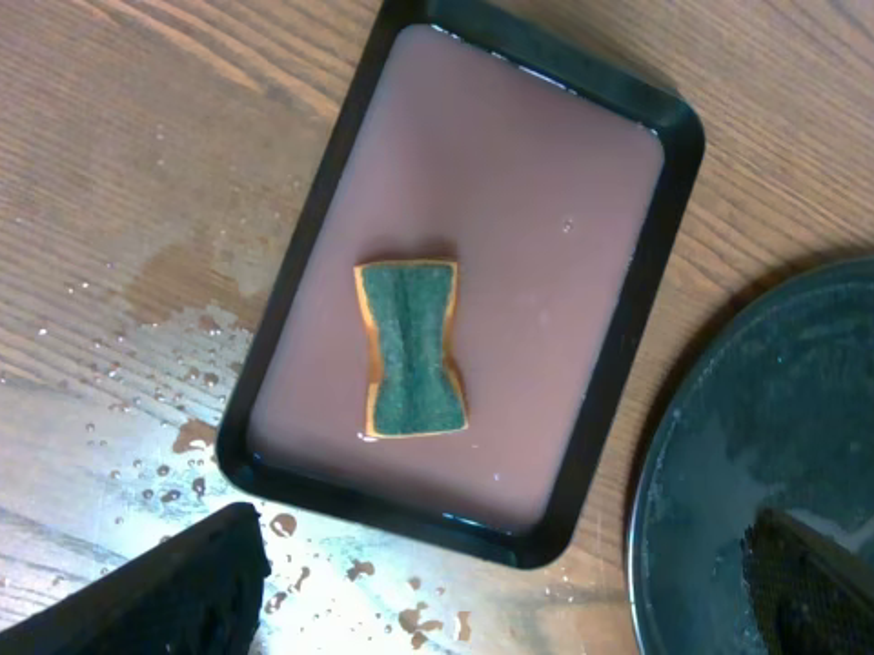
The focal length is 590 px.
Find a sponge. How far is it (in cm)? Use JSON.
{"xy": [405, 288], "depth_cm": 30.5}
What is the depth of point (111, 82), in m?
0.296
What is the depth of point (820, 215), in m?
0.395
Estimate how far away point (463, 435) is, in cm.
33.8
